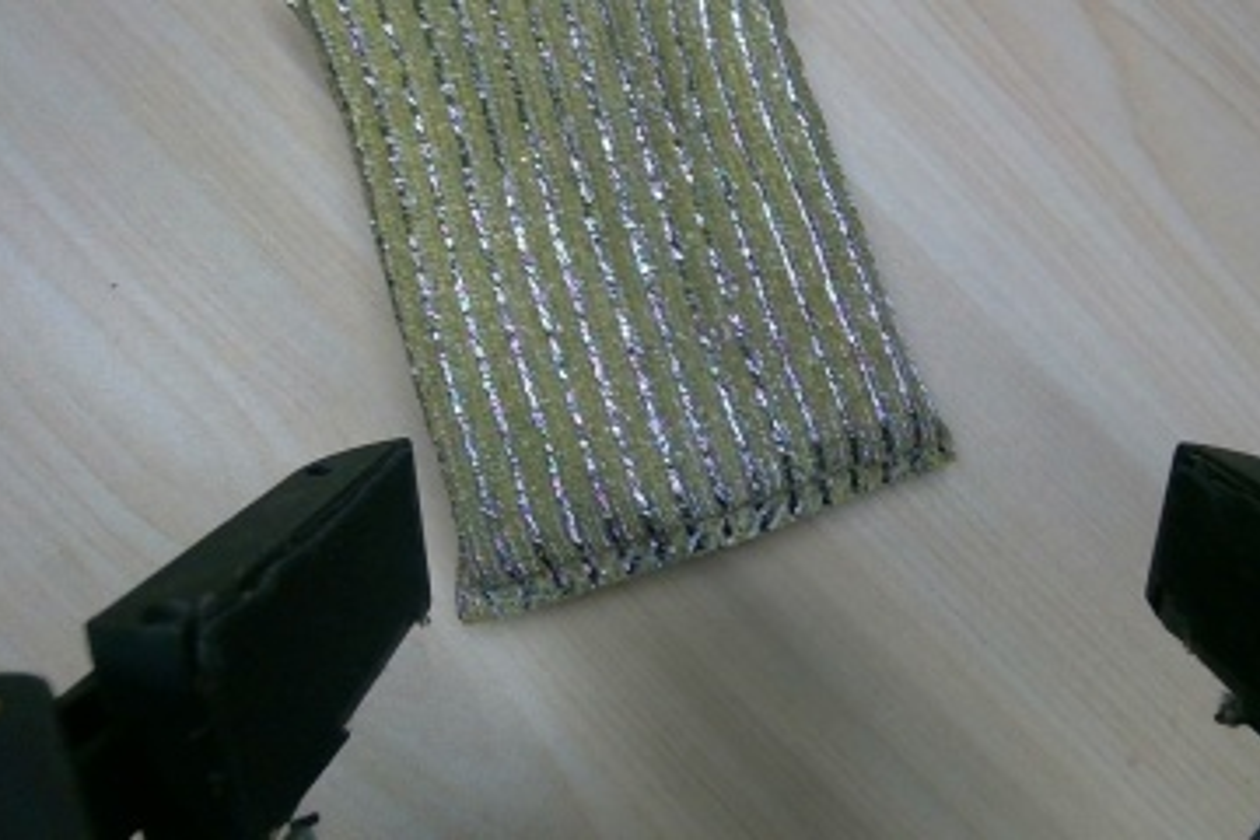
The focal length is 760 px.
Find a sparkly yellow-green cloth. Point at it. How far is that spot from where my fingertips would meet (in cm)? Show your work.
Where the fingertips would meet: at (779, 463), depth: about 11.2 cm
Sparkly yellow-green cloth: at (673, 390), depth: about 14.5 cm
Ahead = object depth - fingertip depth = 14.5 - 11.2 = 3.3 cm
Right of the fingertips: about -1.8 cm
Down from the fingertips: about -1.2 cm
Distance = sqrt(ahead^2 + right^2 + down^2) = sqrt(3.3^2 + (-1.8)^2 + (-1.2)^2) = 3.9 cm
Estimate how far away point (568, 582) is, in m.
0.140
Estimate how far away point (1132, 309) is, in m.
0.161
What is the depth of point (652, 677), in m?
0.144
